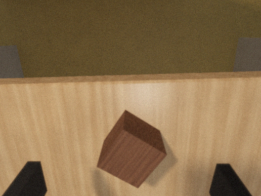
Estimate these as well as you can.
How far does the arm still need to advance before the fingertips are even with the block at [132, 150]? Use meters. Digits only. 0.020
